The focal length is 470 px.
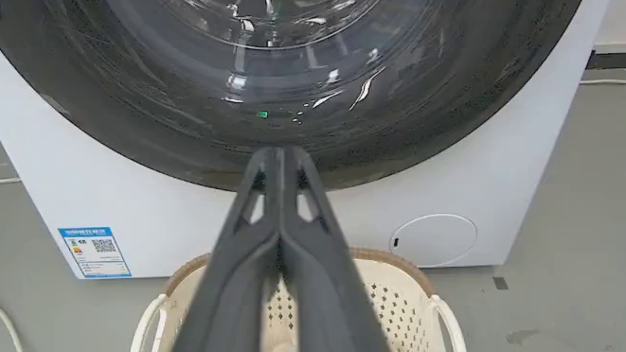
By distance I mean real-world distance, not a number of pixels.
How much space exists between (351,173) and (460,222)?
20.6cm

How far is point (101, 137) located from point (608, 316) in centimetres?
67.5

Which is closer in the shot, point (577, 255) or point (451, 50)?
point (451, 50)

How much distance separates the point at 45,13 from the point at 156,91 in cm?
11.2

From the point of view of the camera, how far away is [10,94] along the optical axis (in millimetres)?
439

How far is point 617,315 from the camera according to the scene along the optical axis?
2.120ft

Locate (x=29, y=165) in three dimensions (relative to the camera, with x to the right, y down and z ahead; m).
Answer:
(-0.321, -0.012, 0.506)

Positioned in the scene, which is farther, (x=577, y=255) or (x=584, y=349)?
(x=577, y=255)

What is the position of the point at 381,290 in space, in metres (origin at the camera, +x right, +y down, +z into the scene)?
(0.076, 0.130, 0.547)

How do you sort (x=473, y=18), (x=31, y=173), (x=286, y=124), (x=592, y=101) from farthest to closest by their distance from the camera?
(x=592, y=101) → (x=31, y=173) → (x=286, y=124) → (x=473, y=18)

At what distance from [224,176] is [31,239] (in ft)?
1.60

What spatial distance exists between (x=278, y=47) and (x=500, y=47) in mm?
205

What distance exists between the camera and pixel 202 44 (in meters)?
0.45

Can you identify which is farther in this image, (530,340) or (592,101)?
(592,101)

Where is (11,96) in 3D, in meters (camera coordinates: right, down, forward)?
(-0.304, -0.079, 0.443)

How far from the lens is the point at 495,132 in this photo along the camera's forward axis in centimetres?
49.9

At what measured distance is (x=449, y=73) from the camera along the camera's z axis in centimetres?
40.4

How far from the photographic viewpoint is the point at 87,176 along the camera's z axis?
20.50 inches

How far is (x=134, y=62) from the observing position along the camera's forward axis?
412mm

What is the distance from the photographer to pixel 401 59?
1.366 feet

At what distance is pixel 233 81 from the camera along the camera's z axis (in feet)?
1.53

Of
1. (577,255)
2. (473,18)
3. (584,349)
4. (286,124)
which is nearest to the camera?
(473,18)

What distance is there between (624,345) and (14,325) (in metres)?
0.82
